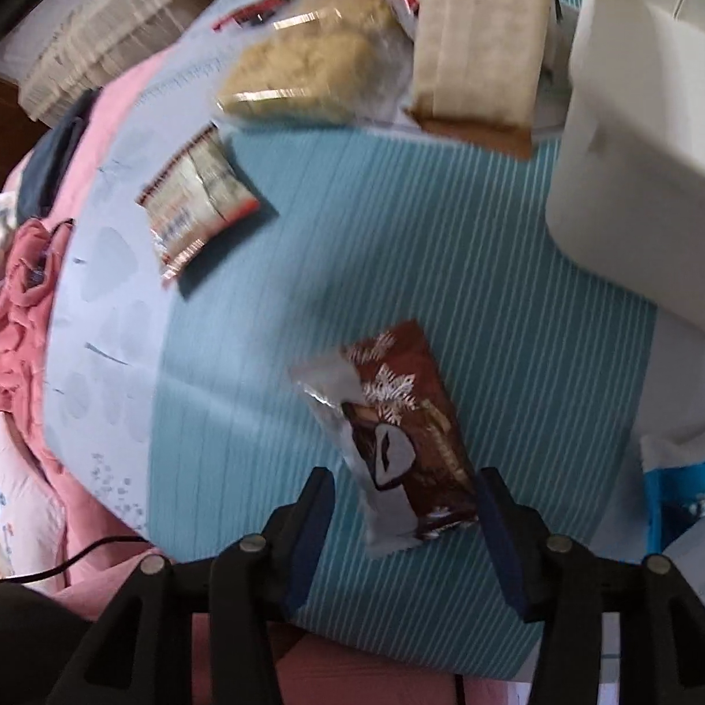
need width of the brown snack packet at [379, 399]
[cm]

That'd be about 4.5 cm.

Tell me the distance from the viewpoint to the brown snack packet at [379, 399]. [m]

Somewhere near 0.130 m.

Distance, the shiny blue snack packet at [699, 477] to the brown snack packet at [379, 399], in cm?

The distance is about 12.8 cm.

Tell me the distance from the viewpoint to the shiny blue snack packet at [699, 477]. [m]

About 0.094 m from the camera.

